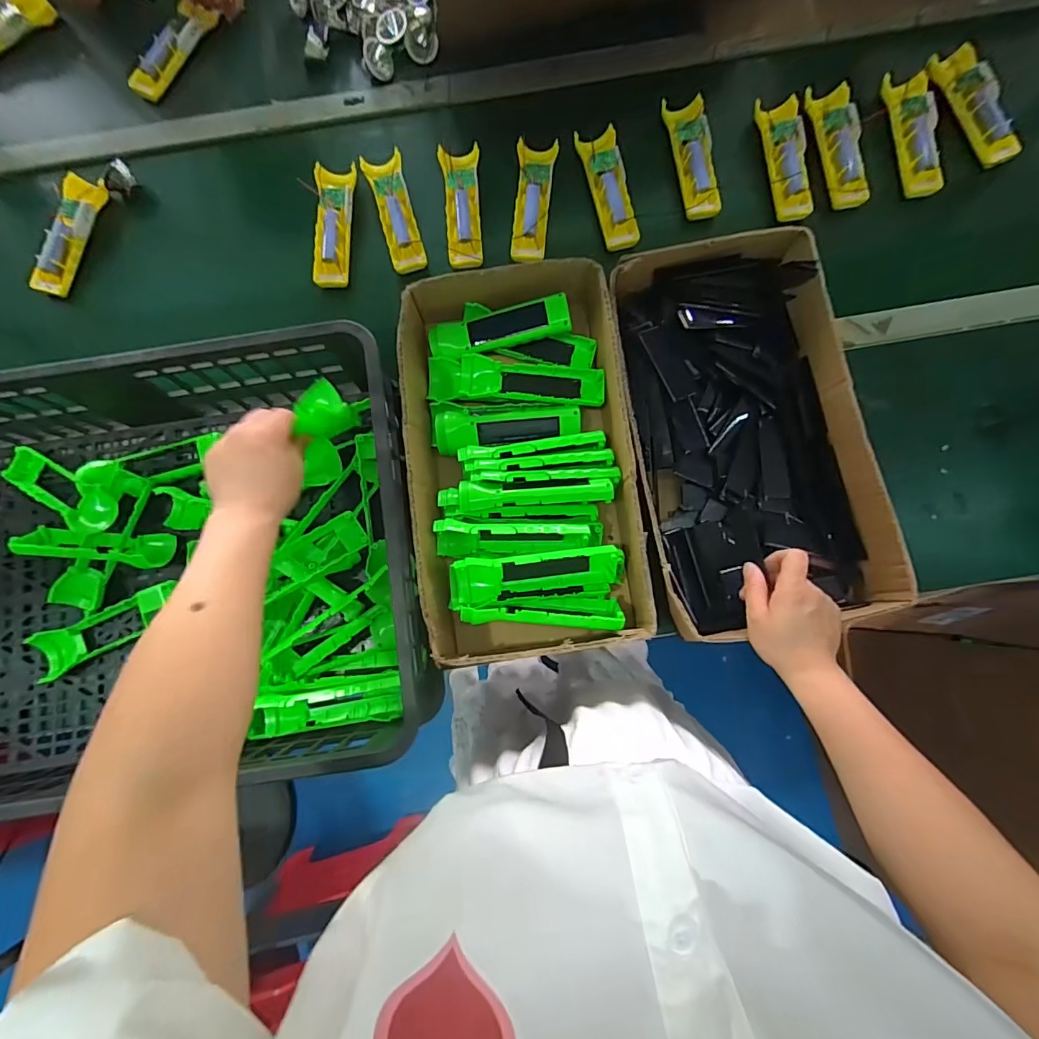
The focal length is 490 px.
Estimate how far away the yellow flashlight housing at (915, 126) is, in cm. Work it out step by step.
Edges: (888, 73), (916, 199)
Physical span: about 16.8 cm
Span in the image = sqrt((916 - 888)^2 + (199 - 73)^2) = 129 px
Depth = focal length * physical span / span in the image = 490 * 16.8 / 129 = 63.8 cm
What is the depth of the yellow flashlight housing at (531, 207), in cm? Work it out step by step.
Edges: (522, 138), (515, 261)
Physical span: about 16.0 cm
Span in the image = sqrt((522 - 515)^2 + (261 - 138)^2) = 123 px
Depth = focal length * physical span / span in the image = 490 * 16.0 / 123 = 63.7 cm
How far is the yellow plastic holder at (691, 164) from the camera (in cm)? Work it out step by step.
Edges: (682, 107), (707, 219)
Physical span: about 14.9 cm
Span in the image = sqrt((707 - 682)^2 + (219 - 107)^2) = 115 px
Depth = focal length * physical span / span in the image = 490 * 14.9 / 115 = 63.5 cm
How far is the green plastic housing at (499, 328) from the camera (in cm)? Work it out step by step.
Edges: (427, 335), (570, 316)
Physical span: about 16.4 cm
Span in the image = sqrt((570 - 427)^2 + (335 - 316)^2) = 144 px
Depth = focal length * physical span / span in the image = 490 * 16.4 / 144 = 55.8 cm
